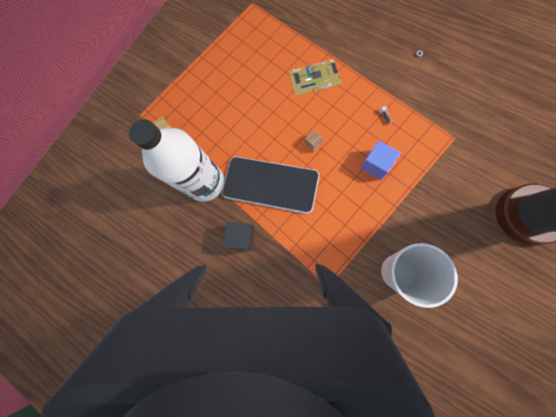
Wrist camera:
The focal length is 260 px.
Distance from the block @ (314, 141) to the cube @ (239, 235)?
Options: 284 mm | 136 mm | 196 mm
196 mm
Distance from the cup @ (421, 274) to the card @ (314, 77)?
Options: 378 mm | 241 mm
378 mm
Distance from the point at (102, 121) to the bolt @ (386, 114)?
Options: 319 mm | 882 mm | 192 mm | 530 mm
530 mm
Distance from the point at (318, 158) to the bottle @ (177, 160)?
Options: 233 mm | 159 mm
233 mm
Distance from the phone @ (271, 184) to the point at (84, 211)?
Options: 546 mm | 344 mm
344 mm
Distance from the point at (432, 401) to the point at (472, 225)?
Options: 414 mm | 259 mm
259 mm
